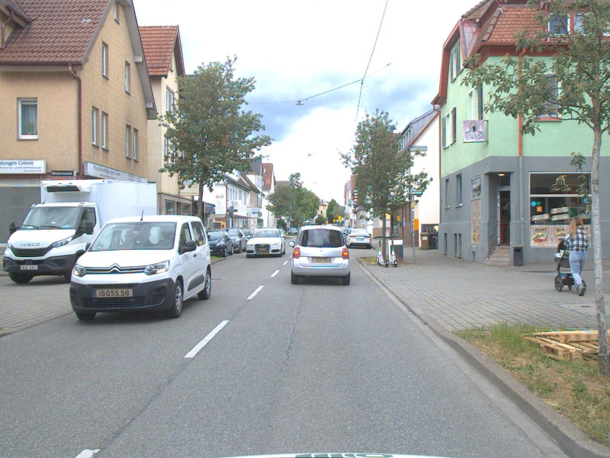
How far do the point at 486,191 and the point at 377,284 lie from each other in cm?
931

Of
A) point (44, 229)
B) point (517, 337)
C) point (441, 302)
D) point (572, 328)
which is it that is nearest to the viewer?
point (517, 337)

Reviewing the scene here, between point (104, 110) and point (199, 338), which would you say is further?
point (104, 110)

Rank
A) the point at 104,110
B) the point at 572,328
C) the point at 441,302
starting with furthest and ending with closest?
the point at 104,110 > the point at 441,302 > the point at 572,328

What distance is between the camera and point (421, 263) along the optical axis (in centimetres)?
2537

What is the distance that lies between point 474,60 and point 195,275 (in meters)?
6.93

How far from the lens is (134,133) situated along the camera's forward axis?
3102 centimetres

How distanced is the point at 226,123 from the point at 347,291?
15.8 m

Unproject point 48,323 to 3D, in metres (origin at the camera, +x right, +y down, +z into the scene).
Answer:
(-4.42, 1.54, 10.68)

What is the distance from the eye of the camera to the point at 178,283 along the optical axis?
10913mm

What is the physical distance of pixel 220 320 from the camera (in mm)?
10418

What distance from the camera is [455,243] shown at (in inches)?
1172

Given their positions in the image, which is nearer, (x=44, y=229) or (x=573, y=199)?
(x=44, y=229)

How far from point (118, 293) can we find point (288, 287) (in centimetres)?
634

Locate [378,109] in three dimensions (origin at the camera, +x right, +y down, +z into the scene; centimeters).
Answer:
(345, -531, 2874)

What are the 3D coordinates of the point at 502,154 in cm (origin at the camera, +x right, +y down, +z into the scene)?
(754, -272, 2343)

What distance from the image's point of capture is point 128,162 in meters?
29.8

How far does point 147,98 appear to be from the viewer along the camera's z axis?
32.6 m

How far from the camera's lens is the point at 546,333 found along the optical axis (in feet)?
25.8

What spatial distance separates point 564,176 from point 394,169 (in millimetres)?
7290

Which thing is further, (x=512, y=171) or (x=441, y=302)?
(x=512, y=171)

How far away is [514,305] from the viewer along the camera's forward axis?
11.8 m

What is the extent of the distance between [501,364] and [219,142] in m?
24.7
